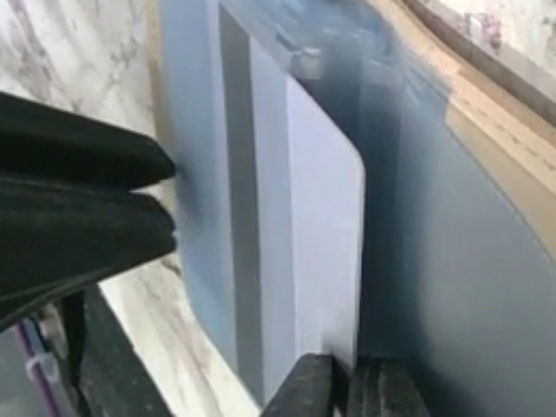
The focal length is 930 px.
Please report the distance between the lens and point <133, 65>. Tell me briefly. 9.8 inches or so.
need distance point <531, 165> to point <257, 155>
Tell me briefly. Straight line: 2.4 inches.
Say the depth of point <531, 165>. Tell me briefly. 4.2 inches.
What's the range from the camera to point <319, 172>? Tell me briefly. The depth is 5.4 inches.
